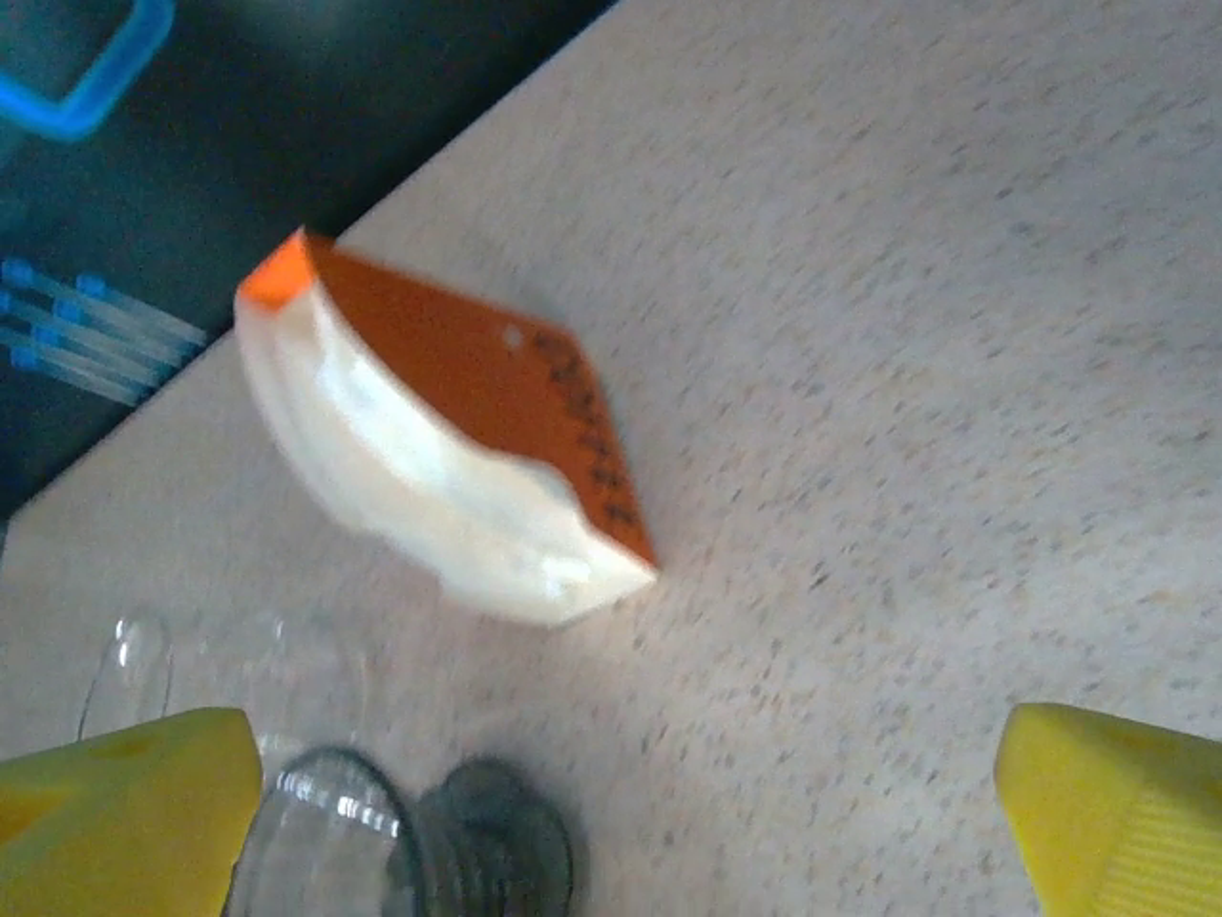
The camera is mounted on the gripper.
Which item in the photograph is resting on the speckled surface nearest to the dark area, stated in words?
The orange and white item
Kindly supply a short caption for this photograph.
Gripper view of a speckled worktop
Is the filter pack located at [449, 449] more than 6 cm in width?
Yes.
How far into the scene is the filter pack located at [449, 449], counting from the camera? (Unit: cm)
~23.7 cm.
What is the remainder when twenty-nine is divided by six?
Five
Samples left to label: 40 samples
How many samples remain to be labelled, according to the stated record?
40 samples
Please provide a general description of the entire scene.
A speckled, light-coloured surface holds an orange item with a white, crumpled-looking side and dark markings, with clear, glass-like objects at the lower left. A dark area at the upper left contains several slender, blue-capped items and part of a bright blue loop. Two yellow gripper fingers are visible at the lower edges.
